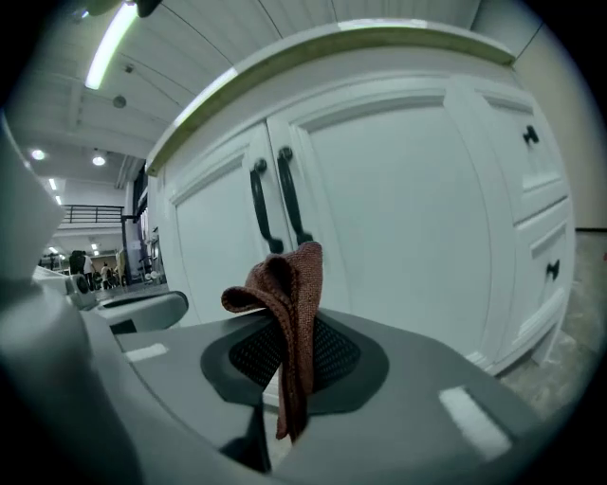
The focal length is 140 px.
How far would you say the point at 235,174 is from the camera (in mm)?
194

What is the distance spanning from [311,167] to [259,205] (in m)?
0.07

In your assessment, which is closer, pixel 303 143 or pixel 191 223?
pixel 303 143

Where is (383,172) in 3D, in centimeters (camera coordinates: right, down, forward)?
(8.6, -7.0, 13.4)

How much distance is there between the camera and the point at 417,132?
11.6 centimetres

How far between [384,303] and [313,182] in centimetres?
15.8

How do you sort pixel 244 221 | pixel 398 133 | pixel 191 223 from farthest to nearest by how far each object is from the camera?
pixel 191 223 → pixel 244 221 → pixel 398 133

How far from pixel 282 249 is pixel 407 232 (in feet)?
0.46

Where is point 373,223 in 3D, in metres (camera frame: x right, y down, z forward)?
(0.074, -0.016, 0.141)

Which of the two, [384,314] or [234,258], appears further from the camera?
[234,258]

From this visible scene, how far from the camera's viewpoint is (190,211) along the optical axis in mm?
230

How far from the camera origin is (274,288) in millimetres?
90

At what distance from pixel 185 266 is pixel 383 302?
34.4 centimetres

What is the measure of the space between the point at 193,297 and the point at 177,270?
6.9cm

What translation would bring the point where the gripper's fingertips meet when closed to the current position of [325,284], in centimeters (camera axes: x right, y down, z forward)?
(3.3, -0.1, 5.0)

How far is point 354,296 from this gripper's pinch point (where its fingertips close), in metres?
0.08

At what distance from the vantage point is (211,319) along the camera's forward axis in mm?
227

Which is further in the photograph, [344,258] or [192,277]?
[192,277]

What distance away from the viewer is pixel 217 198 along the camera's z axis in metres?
0.21

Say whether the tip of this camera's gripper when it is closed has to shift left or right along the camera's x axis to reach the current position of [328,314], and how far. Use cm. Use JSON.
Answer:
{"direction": "right", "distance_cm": 2.4}

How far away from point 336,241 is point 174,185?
34.4cm

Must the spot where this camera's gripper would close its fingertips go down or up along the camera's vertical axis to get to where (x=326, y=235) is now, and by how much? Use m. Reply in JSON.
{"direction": "up", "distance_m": 0.056}

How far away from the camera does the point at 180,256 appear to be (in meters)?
0.24

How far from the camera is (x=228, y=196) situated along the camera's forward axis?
19.9 centimetres

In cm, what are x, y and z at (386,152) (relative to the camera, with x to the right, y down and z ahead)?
(9.2, -9.4, 13.1)

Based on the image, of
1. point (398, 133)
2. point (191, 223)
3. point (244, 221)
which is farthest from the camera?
point (191, 223)

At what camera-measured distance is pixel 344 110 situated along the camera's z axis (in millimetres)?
136
